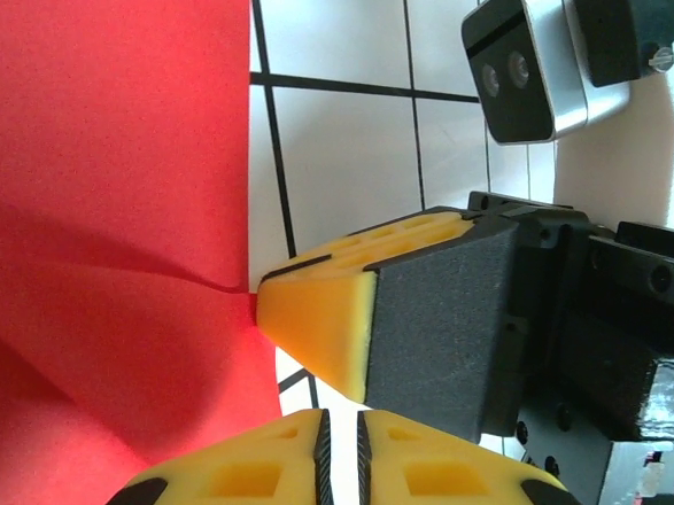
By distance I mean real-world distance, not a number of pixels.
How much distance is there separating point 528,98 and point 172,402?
0.128 meters

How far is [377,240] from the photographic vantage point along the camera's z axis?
0.136m

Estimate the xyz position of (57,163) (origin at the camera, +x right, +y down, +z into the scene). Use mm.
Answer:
(-60, -19, 98)

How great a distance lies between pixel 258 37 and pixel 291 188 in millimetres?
48

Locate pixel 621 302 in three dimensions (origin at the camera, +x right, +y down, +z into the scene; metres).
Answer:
(0.069, 0.012, 0.108)

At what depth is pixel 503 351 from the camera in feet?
0.391

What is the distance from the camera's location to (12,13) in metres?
0.091

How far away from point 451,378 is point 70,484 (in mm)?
93

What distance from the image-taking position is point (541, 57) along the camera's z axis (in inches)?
4.50

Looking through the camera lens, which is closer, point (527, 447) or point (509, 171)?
point (527, 447)

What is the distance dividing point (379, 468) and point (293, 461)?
0.013 meters

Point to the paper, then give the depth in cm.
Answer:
[110,160], 10.7 cm

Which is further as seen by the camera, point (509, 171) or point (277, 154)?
point (509, 171)

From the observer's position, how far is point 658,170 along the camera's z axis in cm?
11.5

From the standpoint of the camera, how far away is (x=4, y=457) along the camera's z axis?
0.090 meters

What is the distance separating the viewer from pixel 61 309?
0.099m

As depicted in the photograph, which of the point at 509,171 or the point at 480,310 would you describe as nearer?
the point at 480,310

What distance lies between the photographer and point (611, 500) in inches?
3.92
